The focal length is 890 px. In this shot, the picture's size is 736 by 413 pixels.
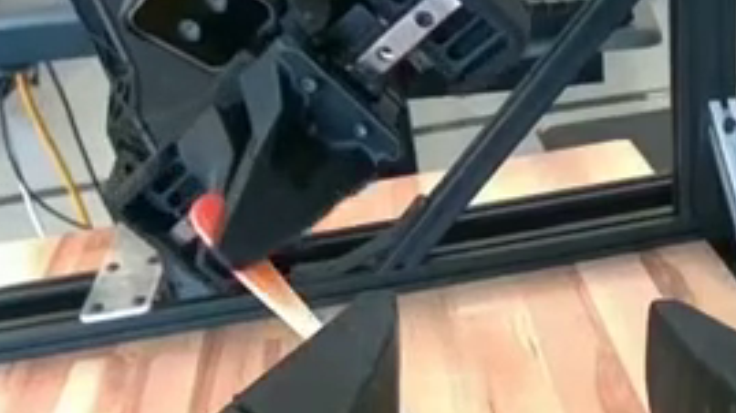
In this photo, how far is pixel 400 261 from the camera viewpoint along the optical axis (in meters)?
0.656

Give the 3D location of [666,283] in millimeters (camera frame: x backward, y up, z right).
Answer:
(-620, -55, 214)

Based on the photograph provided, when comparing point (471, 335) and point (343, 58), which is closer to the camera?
point (343, 58)

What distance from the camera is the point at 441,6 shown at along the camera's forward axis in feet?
0.927

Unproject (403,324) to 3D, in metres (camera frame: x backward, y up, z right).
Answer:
(-0.627, -0.082, 0.027)

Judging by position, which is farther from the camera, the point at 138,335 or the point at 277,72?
the point at 138,335

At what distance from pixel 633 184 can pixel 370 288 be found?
0.231 metres

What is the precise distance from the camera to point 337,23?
0.973 ft

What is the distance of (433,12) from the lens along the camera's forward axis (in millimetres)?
285

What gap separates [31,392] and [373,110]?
438 millimetres

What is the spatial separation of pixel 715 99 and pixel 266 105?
1.399 ft

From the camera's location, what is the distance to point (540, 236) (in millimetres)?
678

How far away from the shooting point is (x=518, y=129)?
611 millimetres

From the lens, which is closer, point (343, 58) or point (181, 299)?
point (343, 58)

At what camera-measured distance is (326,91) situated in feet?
0.964

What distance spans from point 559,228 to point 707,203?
0.114m

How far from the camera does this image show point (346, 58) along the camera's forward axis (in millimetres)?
301

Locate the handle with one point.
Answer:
(285, 307)
